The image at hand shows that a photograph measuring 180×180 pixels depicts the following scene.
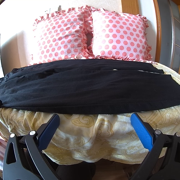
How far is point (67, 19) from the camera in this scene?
0.432 metres

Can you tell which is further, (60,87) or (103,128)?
(60,87)

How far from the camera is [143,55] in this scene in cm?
44.7

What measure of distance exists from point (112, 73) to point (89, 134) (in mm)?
188

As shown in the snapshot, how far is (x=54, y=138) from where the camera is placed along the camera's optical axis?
0.099 meters

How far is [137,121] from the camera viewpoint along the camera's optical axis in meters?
0.084

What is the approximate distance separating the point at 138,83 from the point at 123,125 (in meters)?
0.120

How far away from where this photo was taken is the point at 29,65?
22.16 inches

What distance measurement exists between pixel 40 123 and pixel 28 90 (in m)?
0.128

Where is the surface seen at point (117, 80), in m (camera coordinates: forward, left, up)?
(0.193, -0.064, 0.023)

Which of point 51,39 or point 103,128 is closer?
point 103,128

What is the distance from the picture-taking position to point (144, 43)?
1.362 feet

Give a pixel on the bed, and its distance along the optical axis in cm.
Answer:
(95,133), 9.7 cm

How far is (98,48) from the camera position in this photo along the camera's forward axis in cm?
48.7

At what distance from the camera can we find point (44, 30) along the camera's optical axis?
45.3 centimetres

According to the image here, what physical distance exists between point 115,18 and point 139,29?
17.0 cm

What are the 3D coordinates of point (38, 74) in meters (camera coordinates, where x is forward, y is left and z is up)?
(0.262, 0.186, 0.055)

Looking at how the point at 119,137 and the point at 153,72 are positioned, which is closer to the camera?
the point at 119,137
